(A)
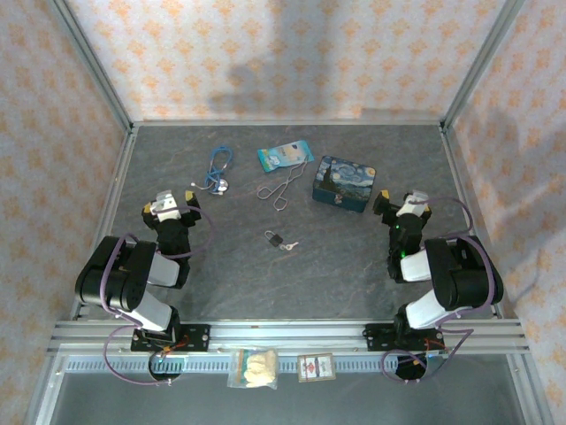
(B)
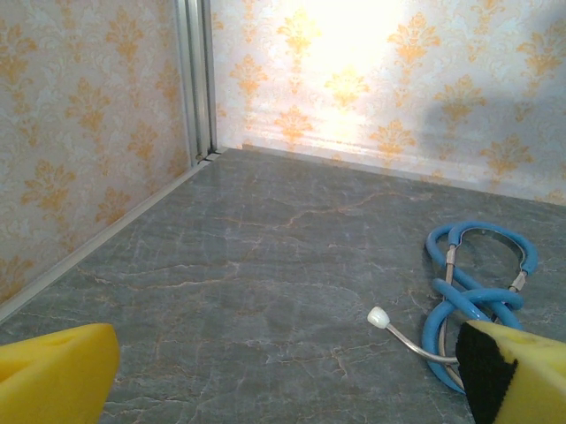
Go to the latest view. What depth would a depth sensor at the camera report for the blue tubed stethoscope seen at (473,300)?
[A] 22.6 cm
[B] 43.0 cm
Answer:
[A]
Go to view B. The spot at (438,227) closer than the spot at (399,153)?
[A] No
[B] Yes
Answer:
[B]
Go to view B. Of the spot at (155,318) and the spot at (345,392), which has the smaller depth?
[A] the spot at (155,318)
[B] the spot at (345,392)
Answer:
[B]
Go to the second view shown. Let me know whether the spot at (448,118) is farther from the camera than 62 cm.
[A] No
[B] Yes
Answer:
[A]
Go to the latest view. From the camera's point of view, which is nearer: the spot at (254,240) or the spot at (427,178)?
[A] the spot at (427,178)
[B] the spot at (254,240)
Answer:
[B]
